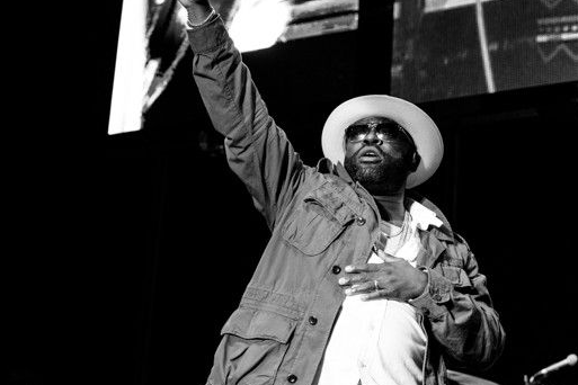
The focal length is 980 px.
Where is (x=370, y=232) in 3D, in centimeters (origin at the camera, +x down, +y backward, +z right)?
(11, -261, 22)

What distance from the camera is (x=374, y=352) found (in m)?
2.42

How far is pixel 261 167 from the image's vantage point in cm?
269

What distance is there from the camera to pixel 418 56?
5601mm

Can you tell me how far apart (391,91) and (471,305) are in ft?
11.0

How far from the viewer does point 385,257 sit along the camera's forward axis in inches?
94.7

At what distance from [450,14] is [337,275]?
3.38m

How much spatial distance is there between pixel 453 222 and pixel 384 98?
3.13 meters

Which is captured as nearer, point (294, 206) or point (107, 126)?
point (294, 206)

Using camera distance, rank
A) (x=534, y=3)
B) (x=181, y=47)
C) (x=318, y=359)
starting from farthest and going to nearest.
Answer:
(x=181, y=47)
(x=534, y=3)
(x=318, y=359)

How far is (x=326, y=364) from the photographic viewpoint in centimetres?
241

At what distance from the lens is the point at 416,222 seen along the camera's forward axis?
287cm

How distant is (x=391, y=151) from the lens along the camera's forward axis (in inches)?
117

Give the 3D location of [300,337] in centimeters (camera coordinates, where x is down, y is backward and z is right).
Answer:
(36, -240, 3)

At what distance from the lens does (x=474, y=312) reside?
246cm

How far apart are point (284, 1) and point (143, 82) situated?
1136 millimetres

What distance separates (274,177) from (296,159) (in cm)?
11

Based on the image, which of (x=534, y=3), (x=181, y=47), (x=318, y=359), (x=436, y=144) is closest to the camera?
(x=318, y=359)

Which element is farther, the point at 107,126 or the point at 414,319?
the point at 107,126

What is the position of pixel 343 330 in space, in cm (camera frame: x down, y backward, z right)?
(35, -245, 14)

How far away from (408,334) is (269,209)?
0.54 meters

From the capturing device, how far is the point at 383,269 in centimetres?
232
